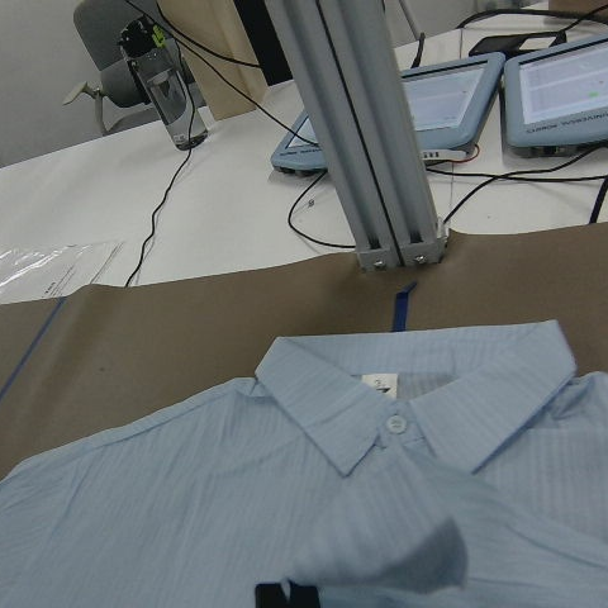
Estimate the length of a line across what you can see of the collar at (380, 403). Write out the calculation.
Physical span: about 17.7 cm
Opposite edges: (282, 410), (557, 393)
Span in the image = sqrt((557 - 282)^2 + (410 - 393)^2) = 276 px
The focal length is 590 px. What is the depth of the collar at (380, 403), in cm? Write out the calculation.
Depth = focal length * physical span / span in the image = 590 * 17.7 / 276 = 37.8 cm
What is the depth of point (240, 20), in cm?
103.2
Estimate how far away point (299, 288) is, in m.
0.52
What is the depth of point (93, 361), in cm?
57.2
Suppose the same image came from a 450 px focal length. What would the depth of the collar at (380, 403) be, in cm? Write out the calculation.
Depth = focal length * physical span / span in the image = 450 * 17.7 / 276 = 28.9 cm
